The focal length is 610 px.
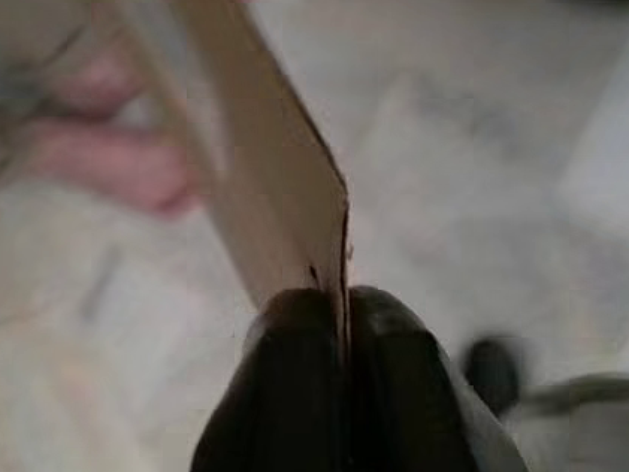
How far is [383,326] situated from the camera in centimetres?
7.7

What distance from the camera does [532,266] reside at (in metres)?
0.636

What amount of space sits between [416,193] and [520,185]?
0.108 m

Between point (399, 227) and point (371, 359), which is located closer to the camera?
point (371, 359)

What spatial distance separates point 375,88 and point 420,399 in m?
0.646

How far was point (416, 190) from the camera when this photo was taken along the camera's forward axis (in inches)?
25.98

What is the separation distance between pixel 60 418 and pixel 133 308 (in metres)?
0.171

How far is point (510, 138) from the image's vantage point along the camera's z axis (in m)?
0.656

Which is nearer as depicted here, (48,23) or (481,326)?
(48,23)

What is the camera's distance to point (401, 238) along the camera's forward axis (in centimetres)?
65.6

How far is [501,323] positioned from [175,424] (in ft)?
1.252

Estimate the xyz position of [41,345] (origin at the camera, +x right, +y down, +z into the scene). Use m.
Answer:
(-0.348, 0.139, 0.744)

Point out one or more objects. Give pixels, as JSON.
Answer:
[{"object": "thin flat tan card", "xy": [239, 160]}]

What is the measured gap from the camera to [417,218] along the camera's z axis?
656 mm

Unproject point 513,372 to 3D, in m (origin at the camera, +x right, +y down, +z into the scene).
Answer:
(0.202, 0.140, 0.622)

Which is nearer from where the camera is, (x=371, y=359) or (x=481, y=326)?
(x=371, y=359)

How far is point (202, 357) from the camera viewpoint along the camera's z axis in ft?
2.247

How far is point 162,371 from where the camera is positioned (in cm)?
69.5
